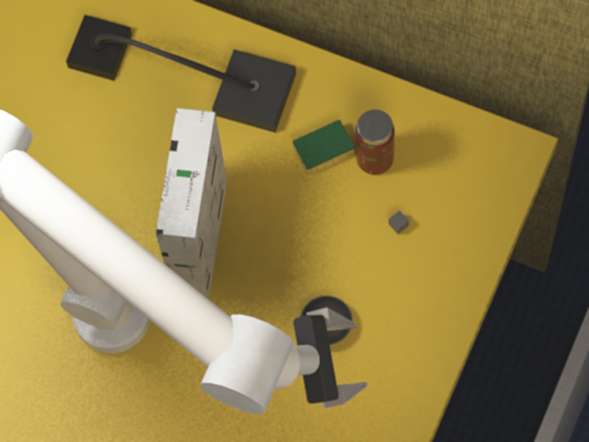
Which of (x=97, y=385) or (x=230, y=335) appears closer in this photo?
(x=230, y=335)

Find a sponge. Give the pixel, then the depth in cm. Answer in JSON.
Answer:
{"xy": [323, 147], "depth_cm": 333.1}

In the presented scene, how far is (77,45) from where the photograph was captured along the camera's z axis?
3412 millimetres

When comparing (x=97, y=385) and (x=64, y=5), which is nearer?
(x=97, y=385)

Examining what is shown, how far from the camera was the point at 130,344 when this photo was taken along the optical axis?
323.3 cm

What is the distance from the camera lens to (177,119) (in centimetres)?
309.2

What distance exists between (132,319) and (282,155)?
37.5cm

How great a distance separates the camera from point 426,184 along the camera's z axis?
3.333 meters

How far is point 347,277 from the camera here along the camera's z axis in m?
3.280

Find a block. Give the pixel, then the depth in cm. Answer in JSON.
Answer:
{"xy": [398, 222], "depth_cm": 328.5}

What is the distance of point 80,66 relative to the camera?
340.7cm

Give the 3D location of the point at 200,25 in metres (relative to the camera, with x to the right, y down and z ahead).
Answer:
(-0.159, -0.329, 3.452)

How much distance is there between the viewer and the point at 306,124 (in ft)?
11.086

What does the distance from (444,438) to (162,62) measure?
3.638ft

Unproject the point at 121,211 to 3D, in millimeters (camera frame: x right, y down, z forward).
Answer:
(-282, -16, 3335)

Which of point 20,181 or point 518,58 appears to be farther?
point 518,58

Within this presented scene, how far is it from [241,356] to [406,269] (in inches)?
26.34

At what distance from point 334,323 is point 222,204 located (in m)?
0.510

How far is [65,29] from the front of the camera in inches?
136.17
